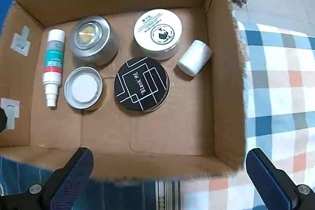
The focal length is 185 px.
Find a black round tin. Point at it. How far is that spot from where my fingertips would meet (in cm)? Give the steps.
Where the fingertips would meet: at (170, 147), depth: about 12.9 cm
Black round tin: at (142, 83), depth: about 23.8 cm
Ahead = object depth - fingertip depth = 23.8 - 12.9 = 10.9 cm
Right of the fingertips: about -3.6 cm
Down from the fingertips: about -5.3 cm
Distance = sqrt(ahead^2 + right^2 + down^2) = sqrt(10.9^2 + (-3.6)^2 + (-5.3)^2) = 12.6 cm
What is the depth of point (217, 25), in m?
0.22
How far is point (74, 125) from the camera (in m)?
0.26
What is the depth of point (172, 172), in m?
0.16
